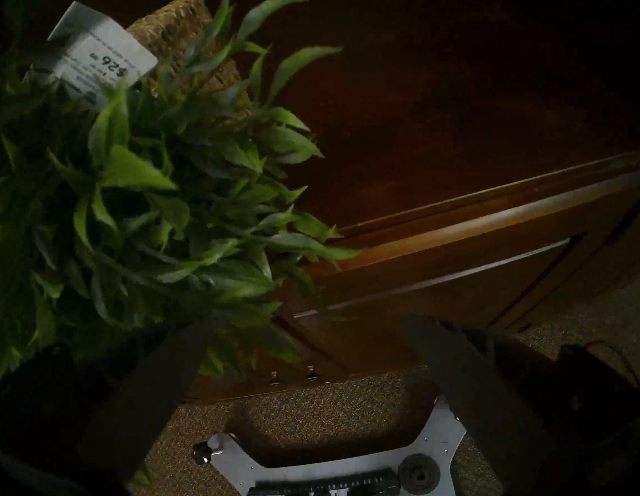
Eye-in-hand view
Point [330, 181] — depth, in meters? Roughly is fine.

Maybe 0.20 m.

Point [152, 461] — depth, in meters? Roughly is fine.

Maybe 0.79 m.

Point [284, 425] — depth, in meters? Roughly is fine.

Maybe 0.79 m.

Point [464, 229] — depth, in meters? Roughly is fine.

Maybe 0.17 m.

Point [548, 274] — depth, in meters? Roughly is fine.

Maybe 0.28 m.

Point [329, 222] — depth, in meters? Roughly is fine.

Maybe 0.18 m.

